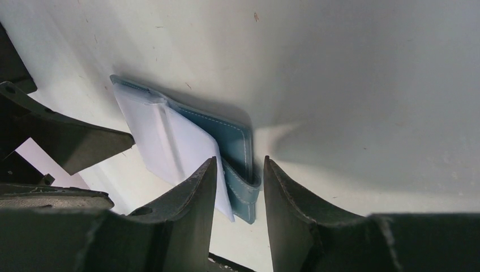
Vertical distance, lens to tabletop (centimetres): 10.2
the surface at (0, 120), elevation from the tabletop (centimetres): 9.0
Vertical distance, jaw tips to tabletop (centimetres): 1.8
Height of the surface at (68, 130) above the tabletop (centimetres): 5.5
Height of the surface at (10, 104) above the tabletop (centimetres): 7.8
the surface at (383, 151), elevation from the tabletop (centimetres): 0.0
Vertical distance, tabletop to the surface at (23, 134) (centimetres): 8.3
